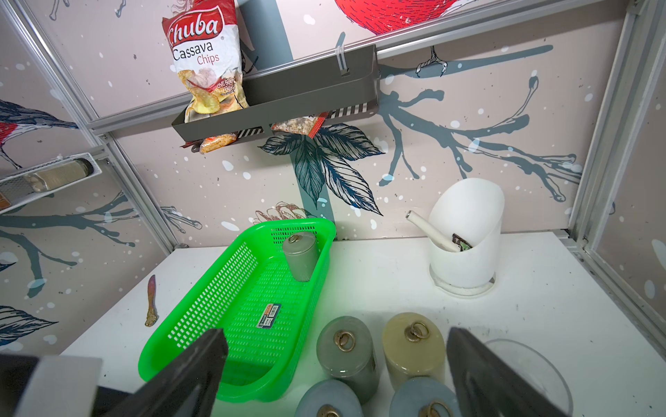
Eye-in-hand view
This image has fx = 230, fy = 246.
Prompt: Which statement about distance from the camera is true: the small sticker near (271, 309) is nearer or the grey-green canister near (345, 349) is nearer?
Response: the grey-green canister is nearer

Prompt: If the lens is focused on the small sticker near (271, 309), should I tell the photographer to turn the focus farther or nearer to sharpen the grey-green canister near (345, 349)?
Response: nearer

